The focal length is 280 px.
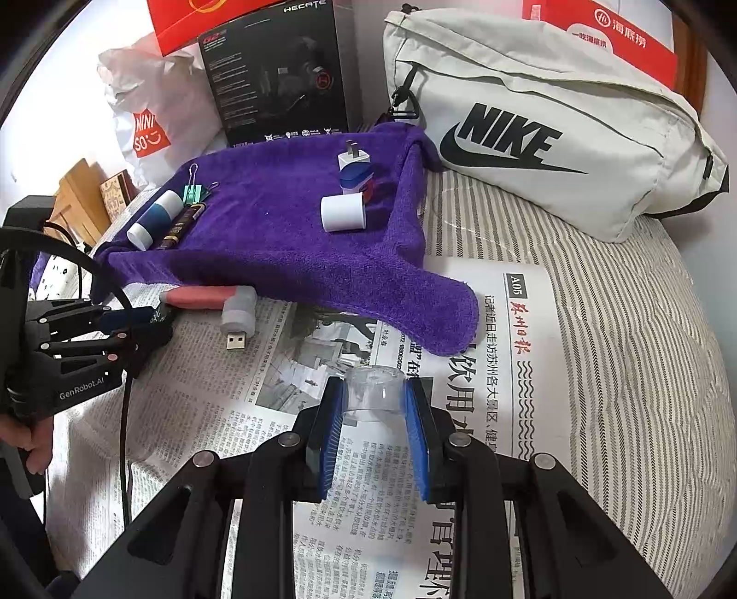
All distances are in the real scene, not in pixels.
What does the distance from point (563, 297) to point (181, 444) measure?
0.895 ft

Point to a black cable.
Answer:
[125,415]

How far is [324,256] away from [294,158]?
217 mm

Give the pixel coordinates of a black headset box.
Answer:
[281, 74]

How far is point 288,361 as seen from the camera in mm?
161

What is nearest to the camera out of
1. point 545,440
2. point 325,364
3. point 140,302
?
point 545,440

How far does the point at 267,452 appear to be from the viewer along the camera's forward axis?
0.220ft

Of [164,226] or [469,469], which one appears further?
[164,226]

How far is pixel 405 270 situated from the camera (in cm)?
14.0

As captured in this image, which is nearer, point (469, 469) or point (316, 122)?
point (469, 469)

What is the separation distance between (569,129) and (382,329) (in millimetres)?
221

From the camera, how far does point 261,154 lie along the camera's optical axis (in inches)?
11.62

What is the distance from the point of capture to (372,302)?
0.16 metres

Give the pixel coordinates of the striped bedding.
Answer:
[622,346]

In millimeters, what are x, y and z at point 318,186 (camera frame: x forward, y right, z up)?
(263, -57, 129)

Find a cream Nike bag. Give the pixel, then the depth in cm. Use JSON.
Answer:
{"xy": [553, 125], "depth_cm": 15.7}

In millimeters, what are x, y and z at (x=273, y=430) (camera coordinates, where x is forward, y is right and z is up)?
(136, -54, -62)

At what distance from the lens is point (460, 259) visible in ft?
0.63

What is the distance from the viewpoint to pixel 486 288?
0.17 m

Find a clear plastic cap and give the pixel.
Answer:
(374, 392)

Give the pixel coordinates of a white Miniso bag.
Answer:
[148, 125]

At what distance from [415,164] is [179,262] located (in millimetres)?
211

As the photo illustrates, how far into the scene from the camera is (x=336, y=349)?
163 mm
